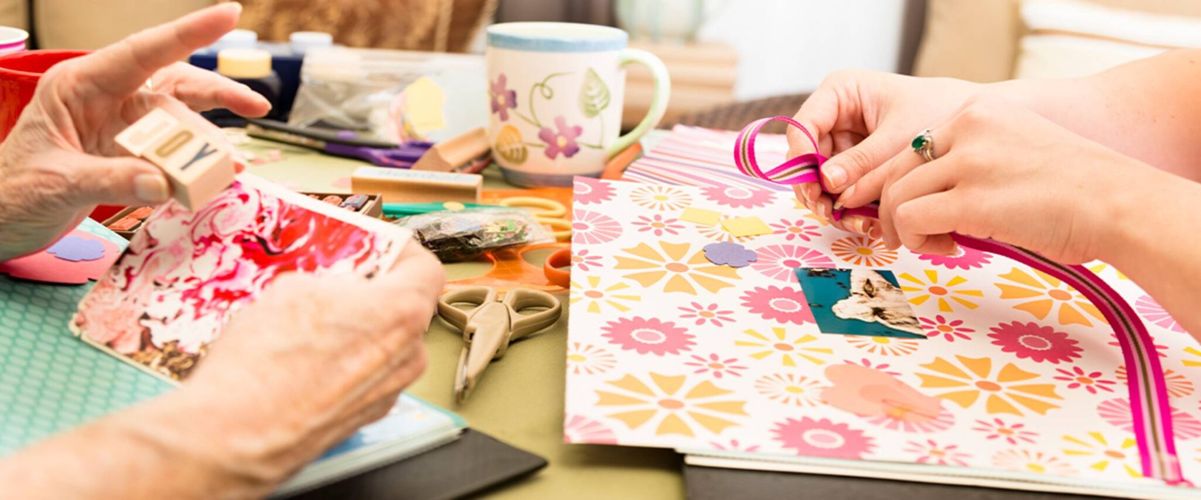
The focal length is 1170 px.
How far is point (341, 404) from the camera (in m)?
0.485
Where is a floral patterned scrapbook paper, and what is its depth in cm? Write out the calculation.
Position in the image: (220, 269)
Edges: (74, 329), (395, 226)
Size in pixels = √((395 − 74)² + (329 − 226)²) = 337 px
Real size ≈ 16.6 cm
Distance = focal length × real size / size in pixels = 1170 × 16.6 / 337 = 57.6 cm
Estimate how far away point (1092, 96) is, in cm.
77.9
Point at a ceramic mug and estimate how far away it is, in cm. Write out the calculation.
Position in the image: (561, 100)
Edges: (494, 147), (638, 49)
Size in pixels = √((638 − 494)² + (147 − 49)²) = 174 px
Real size ≈ 13.7 cm
Distance = focal length × real size / size in pixels = 1170 × 13.7 / 174 = 92.1 cm
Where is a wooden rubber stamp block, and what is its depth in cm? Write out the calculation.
Position in the image: (416, 185)
Edges: (351, 181), (479, 188)
Size in pixels = √((479 − 351)² + (188 − 181)²) = 128 px
Real size ≈ 9.4 cm
Distance = focal length × real size / size in pixels = 1170 × 9.4 / 128 = 85.9 cm
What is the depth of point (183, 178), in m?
0.540
